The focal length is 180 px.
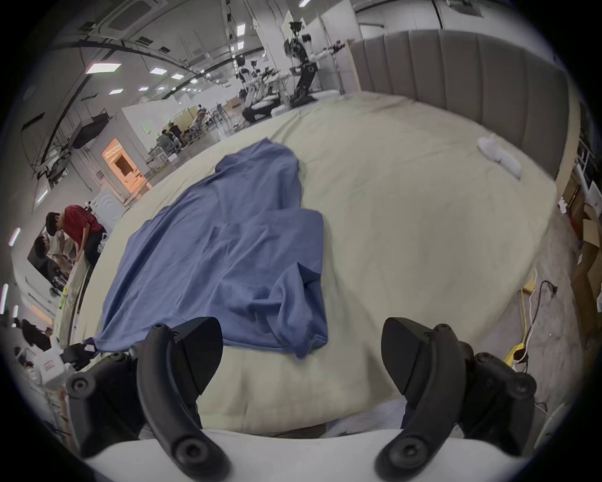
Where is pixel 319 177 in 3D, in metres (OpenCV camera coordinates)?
(0.033, -0.111, 0.297)

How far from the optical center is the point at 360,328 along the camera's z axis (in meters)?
0.139

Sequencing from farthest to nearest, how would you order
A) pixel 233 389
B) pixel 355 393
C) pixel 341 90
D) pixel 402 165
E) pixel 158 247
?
1. pixel 341 90
2. pixel 158 247
3. pixel 402 165
4. pixel 233 389
5. pixel 355 393

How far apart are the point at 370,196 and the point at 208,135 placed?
6.388 meters

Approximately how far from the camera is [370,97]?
2.135ft

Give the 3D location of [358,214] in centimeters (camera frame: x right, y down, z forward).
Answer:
(7.3, -3.4, 22.0)

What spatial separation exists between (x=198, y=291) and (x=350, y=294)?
193mm

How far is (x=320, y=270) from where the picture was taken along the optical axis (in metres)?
0.177

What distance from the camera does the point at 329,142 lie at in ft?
1.263

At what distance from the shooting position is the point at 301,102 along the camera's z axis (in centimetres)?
188.3

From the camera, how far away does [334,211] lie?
0.236 meters

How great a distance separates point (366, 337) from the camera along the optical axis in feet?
0.433

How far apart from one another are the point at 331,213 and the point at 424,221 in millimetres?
121

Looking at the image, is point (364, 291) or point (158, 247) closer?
point (364, 291)

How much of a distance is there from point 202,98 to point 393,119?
7771 millimetres

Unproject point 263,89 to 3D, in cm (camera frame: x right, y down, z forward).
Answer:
(-84.1, -338.3, 298.7)

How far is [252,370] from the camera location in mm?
139

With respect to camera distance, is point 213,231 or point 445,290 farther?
point 213,231

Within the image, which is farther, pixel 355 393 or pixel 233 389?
pixel 233 389

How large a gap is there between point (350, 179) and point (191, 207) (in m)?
0.364

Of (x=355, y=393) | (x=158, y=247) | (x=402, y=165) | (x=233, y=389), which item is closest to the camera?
(x=355, y=393)

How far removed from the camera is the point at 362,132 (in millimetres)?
380

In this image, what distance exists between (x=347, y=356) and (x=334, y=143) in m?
0.414
